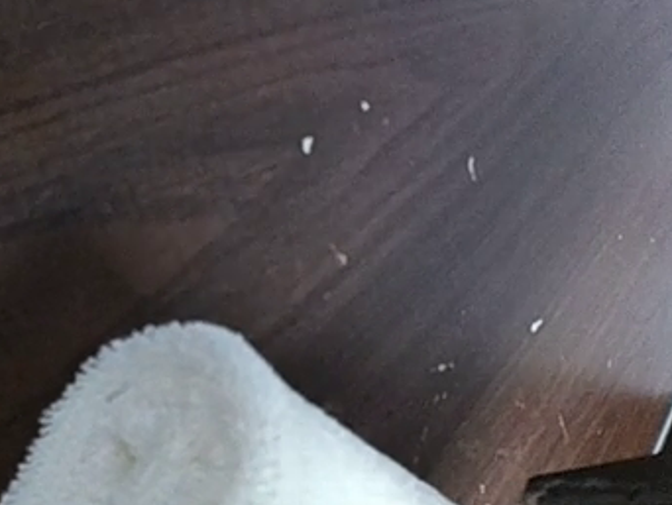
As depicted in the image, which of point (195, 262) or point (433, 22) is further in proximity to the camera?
point (433, 22)

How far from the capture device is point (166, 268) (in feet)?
0.357

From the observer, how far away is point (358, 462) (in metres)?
0.097

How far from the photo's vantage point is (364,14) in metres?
0.147

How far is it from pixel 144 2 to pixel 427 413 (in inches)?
4.84

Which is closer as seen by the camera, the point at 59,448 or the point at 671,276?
the point at 59,448

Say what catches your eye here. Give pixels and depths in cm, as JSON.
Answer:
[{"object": "roll", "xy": [179, 502], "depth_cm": 7.8}]

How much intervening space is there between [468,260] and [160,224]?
0.333 feet

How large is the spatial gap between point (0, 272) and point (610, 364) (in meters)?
0.278

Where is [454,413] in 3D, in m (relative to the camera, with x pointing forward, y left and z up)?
(0.183, -0.035, -0.045)

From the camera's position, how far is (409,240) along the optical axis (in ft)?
0.530

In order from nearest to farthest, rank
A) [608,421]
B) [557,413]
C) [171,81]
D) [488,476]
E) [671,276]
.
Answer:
[171,81]
[488,476]
[557,413]
[608,421]
[671,276]

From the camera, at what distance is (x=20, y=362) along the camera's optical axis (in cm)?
8.9

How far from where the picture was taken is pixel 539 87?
22.1 centimetres

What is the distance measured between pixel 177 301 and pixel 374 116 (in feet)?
0.218

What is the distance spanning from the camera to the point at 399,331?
0.524 ft

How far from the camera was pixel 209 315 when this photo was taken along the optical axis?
116 mm

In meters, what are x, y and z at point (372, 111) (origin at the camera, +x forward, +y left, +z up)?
(0.150, -0.009, 0.032)
